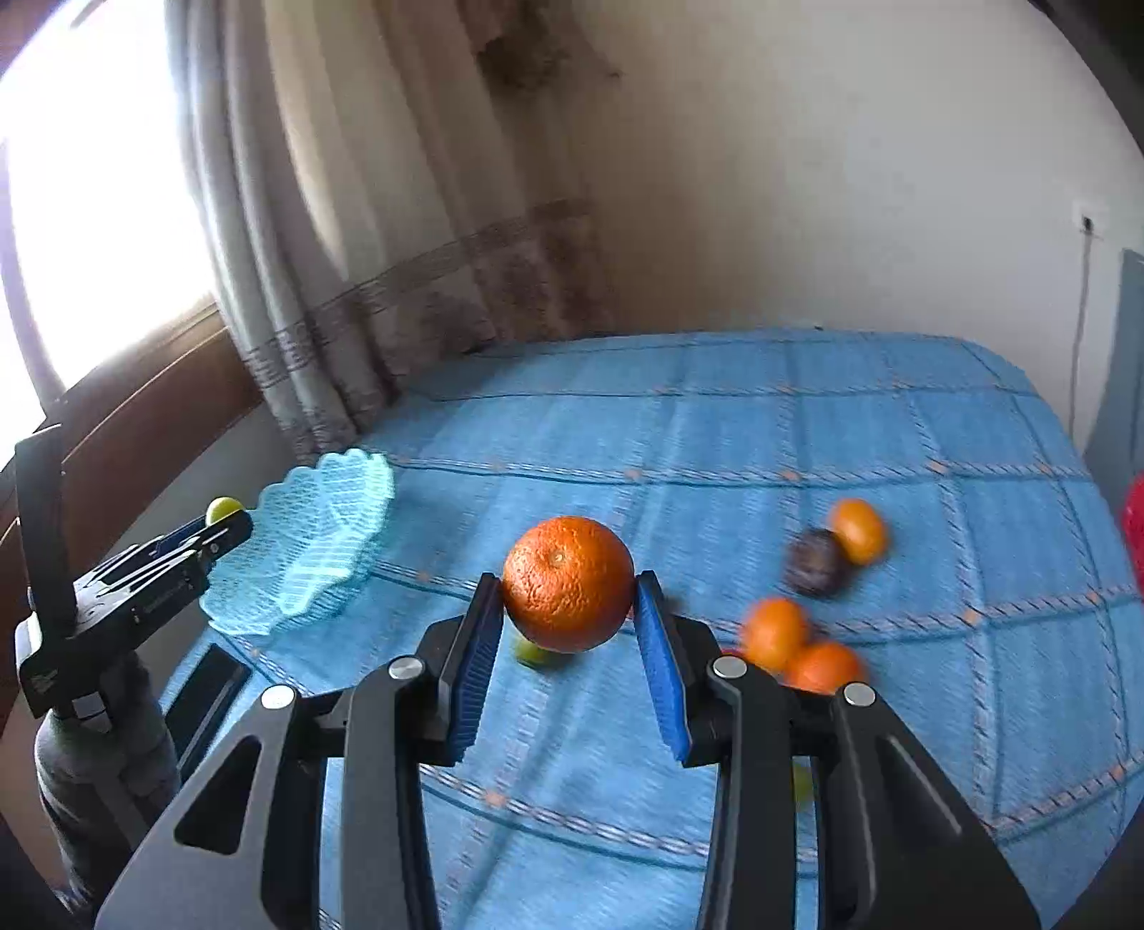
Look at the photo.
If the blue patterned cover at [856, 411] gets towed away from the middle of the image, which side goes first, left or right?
right

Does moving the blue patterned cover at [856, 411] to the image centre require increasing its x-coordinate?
no

